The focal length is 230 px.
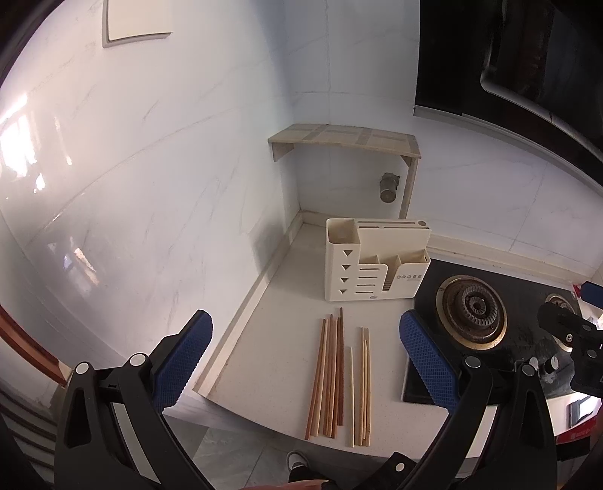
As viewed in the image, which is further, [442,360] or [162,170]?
[162,170]

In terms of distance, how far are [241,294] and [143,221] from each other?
0.278m

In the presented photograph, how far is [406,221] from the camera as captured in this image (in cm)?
42.3

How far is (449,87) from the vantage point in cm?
26.4

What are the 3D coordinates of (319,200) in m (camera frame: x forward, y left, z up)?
(0.652, -0.043, 0.146)

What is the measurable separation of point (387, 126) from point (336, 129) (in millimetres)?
120

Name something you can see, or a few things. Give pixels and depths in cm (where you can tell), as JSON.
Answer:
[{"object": "cream utensil holder", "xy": [373, 260]}, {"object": "small tiled shelf", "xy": [343, 138], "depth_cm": 40.2}, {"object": "black two-burner gas stove", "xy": [475, 313], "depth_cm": 40.3}]

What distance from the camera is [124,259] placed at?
0.619 feet

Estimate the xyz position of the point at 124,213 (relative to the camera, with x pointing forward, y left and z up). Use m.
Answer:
(0.179, 0.182, 0.038)

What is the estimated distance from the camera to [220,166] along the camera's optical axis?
1.021 ft

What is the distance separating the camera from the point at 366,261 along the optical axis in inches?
18.09

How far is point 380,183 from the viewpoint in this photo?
53.7cm

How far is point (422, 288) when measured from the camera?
1.619 feet

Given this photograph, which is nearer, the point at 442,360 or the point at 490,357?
the point at 442,360

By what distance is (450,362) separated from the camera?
0.066m

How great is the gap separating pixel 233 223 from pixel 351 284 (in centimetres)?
25.2

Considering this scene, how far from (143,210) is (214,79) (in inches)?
7.94

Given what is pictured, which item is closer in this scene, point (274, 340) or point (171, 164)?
point (171, 164)
